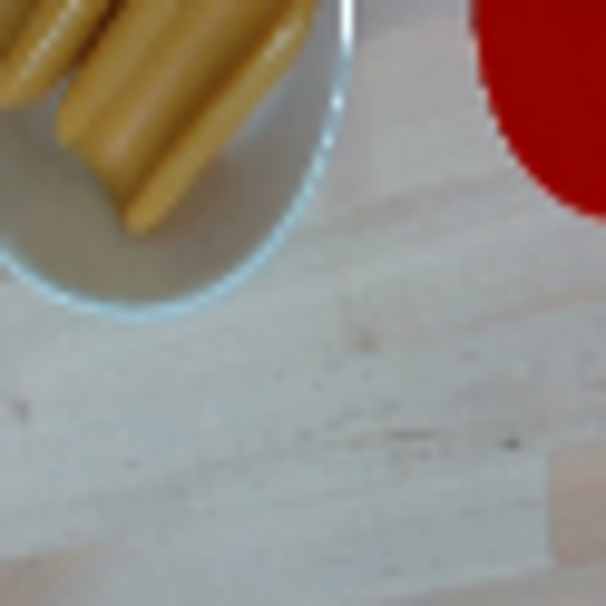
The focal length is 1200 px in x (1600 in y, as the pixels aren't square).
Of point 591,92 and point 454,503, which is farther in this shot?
point 454,503

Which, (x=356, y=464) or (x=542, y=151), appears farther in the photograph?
(x=356, y=464)

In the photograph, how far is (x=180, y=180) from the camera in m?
0.31

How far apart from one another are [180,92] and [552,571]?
0.18 metres

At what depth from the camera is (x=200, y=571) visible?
1.311 feet

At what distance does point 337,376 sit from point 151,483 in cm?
6.7

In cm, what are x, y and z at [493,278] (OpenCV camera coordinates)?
(5.7, -0.5, 36.3)

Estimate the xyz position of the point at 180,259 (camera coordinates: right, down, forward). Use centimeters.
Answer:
(-3.2, -0.9, 31.4)

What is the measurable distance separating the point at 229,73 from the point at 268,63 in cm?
1.3

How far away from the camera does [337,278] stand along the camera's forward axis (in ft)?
1.19

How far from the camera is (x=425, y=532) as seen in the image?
15.55 inches

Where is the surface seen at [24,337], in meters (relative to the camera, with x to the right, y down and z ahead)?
(-0.085, 0.008, 0.369)

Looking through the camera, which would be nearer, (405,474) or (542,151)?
(542,151)

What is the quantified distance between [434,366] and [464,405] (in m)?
0.01

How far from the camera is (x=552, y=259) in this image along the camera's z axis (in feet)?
1.19

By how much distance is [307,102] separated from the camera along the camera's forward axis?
1.012ft

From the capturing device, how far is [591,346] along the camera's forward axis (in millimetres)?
372

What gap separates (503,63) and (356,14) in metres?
0.07

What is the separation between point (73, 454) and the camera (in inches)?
15.09

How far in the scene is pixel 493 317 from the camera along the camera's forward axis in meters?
0.37

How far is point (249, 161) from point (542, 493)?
138 millimetres
